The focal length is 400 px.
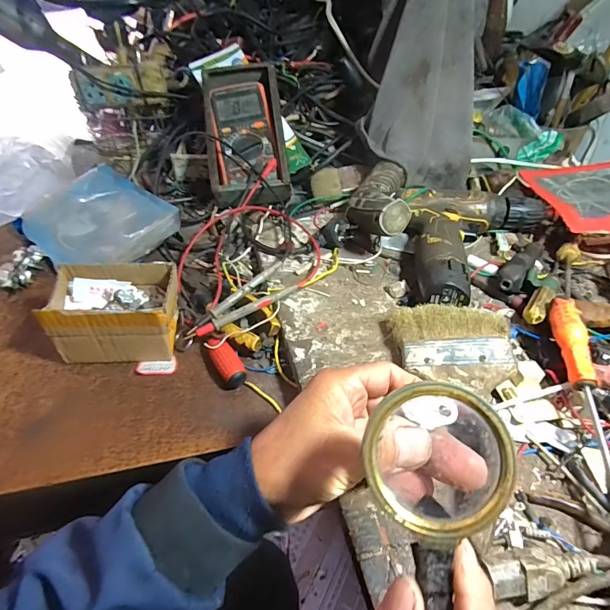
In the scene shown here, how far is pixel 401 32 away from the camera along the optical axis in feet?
1.608

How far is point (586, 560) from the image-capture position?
0.242 m

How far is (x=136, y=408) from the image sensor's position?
0.363m

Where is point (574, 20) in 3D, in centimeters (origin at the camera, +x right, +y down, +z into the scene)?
(42.0, -44.3, 61.8)

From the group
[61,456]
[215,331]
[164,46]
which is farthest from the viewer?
[164,46]

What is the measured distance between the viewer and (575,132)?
598 mm

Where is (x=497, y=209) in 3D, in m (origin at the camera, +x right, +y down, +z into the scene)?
(0.232, -0.116, 0.478)

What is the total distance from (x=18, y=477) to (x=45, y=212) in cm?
34.7

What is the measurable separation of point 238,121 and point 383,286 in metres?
0.328

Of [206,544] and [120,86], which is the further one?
[120,86]

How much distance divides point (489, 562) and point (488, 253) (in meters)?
0.355

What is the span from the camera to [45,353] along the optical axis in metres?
0.394

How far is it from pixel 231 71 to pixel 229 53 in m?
0.085

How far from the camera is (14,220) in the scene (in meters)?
0.512

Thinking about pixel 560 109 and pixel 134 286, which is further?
pixel 560 109

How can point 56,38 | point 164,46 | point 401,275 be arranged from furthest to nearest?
point 164,46, point 56,38, point 401,275

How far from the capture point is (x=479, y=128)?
22.68 inches

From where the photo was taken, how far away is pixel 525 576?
0.763 feet

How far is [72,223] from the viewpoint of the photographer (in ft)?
1.699

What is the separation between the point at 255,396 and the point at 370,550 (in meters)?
0.165

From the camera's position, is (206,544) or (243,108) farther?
(243,108)

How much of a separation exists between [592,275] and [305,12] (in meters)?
0.703

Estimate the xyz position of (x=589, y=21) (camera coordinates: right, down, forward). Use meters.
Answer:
(0.438, -0.436, 0.609)
